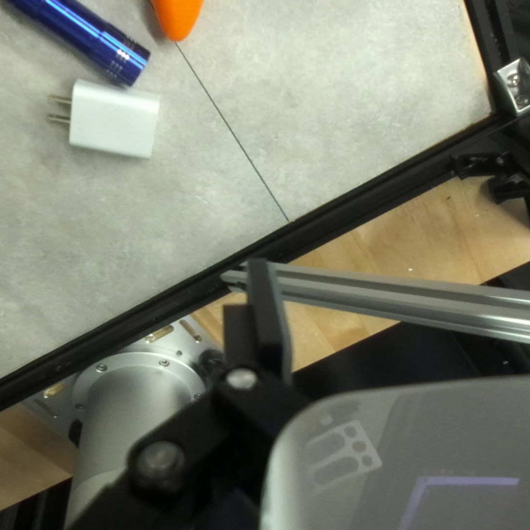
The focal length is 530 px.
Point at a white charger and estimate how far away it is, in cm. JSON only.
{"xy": [111, 120], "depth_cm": 32.5}
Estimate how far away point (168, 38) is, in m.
0.31
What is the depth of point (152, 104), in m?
0.32
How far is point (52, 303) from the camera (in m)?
0.43
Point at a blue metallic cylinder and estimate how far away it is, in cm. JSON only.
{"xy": [101, 36], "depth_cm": 30.3}
